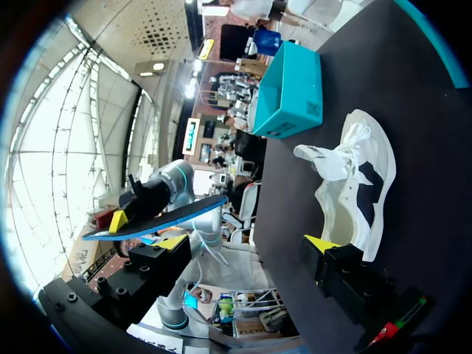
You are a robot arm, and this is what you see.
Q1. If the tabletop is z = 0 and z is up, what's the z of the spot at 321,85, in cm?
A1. 0.0 cm.

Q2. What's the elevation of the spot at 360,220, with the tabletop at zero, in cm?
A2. 8.5 cm.

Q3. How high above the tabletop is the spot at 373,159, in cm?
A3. 5.5 cm.

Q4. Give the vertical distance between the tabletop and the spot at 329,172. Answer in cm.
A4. 14.7 cm.

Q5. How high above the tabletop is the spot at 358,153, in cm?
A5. 7.8 cm.

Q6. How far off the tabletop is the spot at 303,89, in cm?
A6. 7.3 cm.

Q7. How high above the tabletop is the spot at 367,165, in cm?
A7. 6.4 cm.

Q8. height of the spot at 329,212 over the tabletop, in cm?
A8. 8.8 cm.

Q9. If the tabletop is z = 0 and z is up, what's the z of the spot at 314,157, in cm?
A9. 16.9 cm.

